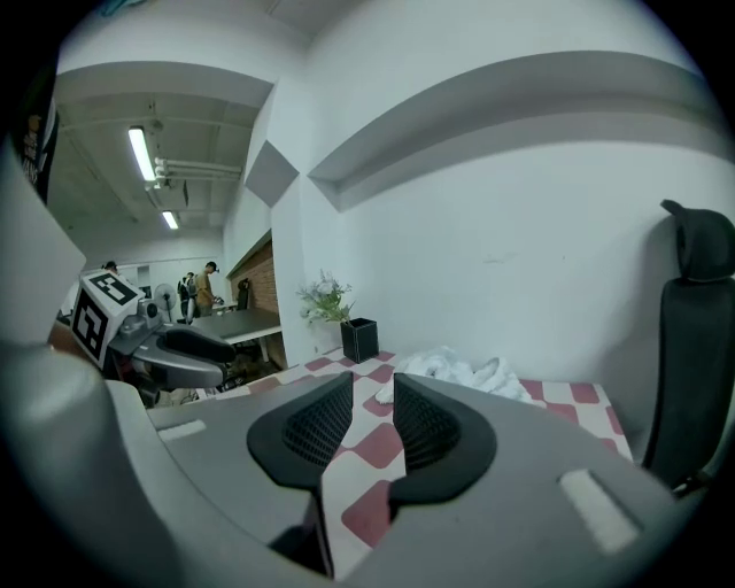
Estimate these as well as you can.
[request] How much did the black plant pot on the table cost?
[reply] I can't tell its price from a photo.
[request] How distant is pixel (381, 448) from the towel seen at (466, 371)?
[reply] 19.7 cm
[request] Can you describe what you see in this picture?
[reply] Past my open gripper is a table with a pink and white checkered cloth, holding a crumpled white cloth and a plant in a black pot, with a black high-backed chair to the right and people in a room in the left background.
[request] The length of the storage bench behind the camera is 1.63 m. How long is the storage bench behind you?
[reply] 1.63 m
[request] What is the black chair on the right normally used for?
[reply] It is normally used for sitting on.
